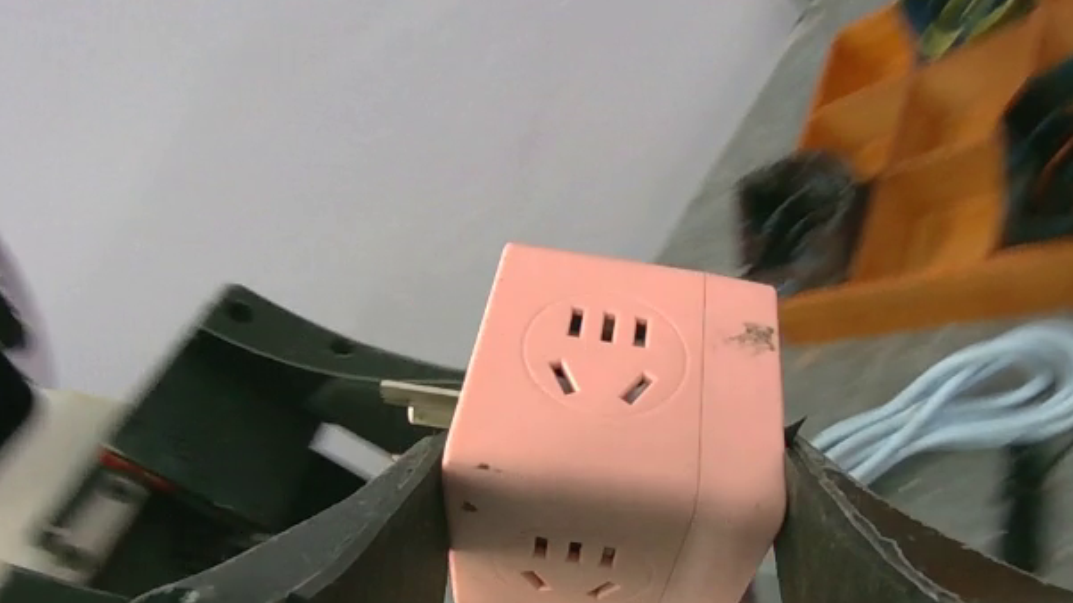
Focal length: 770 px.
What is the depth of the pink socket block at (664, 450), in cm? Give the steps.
True size ≈ 5.7 cm
Edges: (453, 420), (783, 468)
Size in the image = √((783 − 453)² + (468 − 420)²) = 333 px
Depth = focal length × true size ÷ size in the image = 770 × 5.7 ÷ 333 = 13.2 cm
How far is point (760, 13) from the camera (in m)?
0.824
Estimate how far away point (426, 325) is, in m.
0.761
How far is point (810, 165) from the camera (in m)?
0.493
